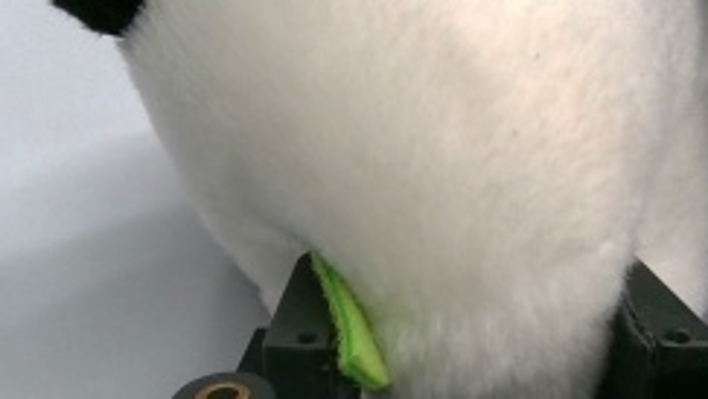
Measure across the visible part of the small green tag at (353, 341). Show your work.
True size ≈ 2.0 cm
Edges: (322, 256), (371, 390)
Apparent size = √((371 - 322)² + (390 - 256)²) = 143 px
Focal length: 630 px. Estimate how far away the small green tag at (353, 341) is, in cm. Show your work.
Distance = focal length · true size / apparent size = 630 · 2.0 / 143 = 8.8 cm
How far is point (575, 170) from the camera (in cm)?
7.7
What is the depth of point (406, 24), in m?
0.09
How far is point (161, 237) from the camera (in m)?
0.15
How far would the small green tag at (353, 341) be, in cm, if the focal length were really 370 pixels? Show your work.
Distance = focal length · true size / apparent size = 370 · 2.0 / 143 = 5.2 cm
